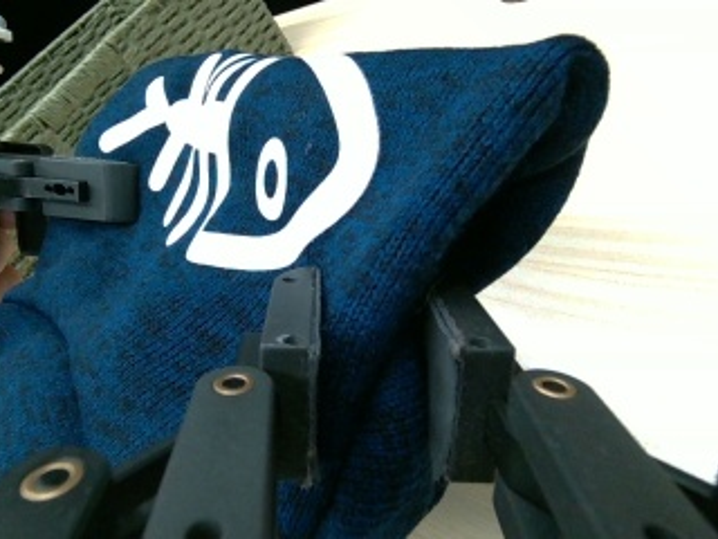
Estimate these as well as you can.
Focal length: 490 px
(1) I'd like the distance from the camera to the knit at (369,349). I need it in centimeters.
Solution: It's roughly 9 cm from the lens.
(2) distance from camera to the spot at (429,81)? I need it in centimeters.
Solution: It's roughly 10 cm from the lens.
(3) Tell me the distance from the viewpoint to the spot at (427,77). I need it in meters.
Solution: Approximately 0.10 m.
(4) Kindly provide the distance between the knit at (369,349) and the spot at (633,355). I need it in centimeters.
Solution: approx 13 cm
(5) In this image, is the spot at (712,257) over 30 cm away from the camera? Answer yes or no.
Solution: no
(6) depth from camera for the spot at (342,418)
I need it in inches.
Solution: It's roughly 3 in from the lens.
